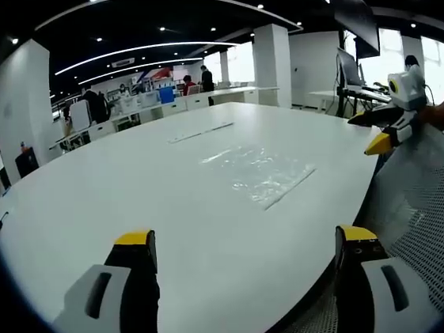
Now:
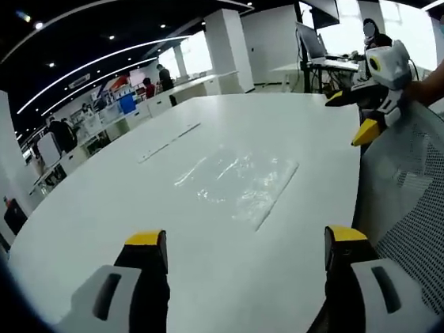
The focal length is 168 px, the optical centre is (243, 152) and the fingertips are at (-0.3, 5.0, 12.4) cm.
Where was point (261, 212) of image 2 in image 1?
[272, 198]
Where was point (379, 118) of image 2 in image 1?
[392, 132]
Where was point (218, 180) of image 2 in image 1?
[238, 168]
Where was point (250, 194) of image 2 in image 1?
[265, 183]
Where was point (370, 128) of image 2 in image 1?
[382, 140]
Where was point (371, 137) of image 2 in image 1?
[383, 149]
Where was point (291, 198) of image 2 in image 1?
[302, 192]
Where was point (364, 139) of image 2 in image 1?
[376, 150]
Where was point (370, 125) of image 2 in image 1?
[383, 137]
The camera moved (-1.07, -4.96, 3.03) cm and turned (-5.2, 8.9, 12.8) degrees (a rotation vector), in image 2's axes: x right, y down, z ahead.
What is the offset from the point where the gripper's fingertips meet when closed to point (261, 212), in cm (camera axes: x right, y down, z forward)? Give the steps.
In image 1: (272, 198)
Lens distortion: small
Without the rotation = (272, 198) rotated by (5.2, -8.9, -12.8) degrees = (253, 177)
Disparity in y = 177 - 212 = -35 px
Pixels from centre = 177 - 152 = 25 px
Depth = (focal length * move down - pixels from centre * move ahead) / disparity = (168 * (-4.96) - 25 * 3.03) / (-35) = (-833.28 - 75.75) / (-35) = -909.03 / (-35) = 26.0 cm
Right of the camera ≈ 2.9 cm
Down from the camera ≈ 9.7 cm
Offset = (right, down, depth) - fingertips = (2.9, 9.7, 26.0) - (-0.3, 5.0, 12.4) = (3.2, 4.7, 13.6) cm
Between the fingers? no
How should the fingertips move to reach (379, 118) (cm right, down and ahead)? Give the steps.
In image 1: (392, 132)
Lens distortion: too large to triangulate
Estimated depth ≈ 18.1 cm
Right of the camera ≈ 19.9 cm
Down from the camera ≈ -5.1 cm
Offset = (right, down, depth) - fingertips = (19.9, -5.1, 18.1) - (-0.3, 5.0, 12.4) = (20.2, -10.1, 5.7) cm
Between the fingers? no
